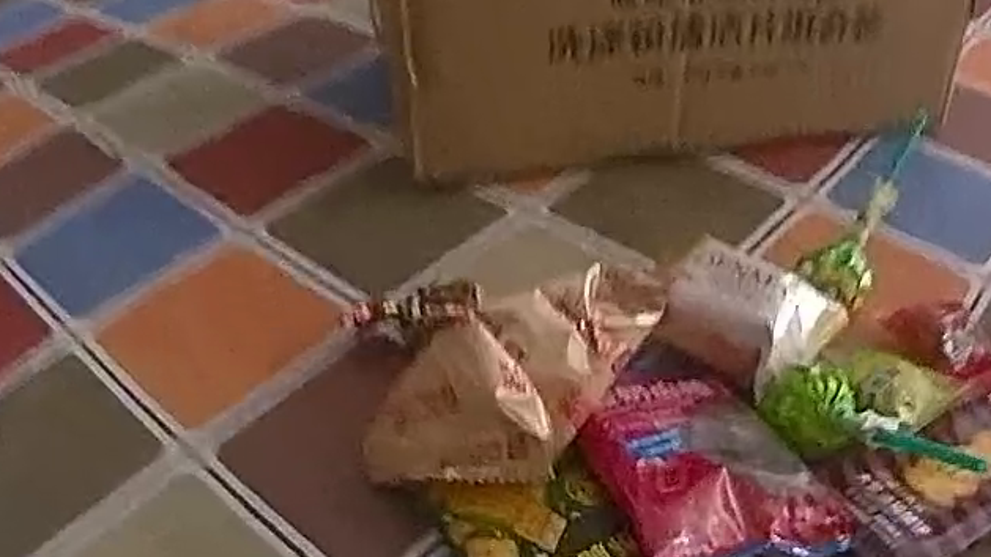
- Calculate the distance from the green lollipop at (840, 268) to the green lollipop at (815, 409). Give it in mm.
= 63
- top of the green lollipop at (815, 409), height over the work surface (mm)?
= 28
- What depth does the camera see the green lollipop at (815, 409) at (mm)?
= 242
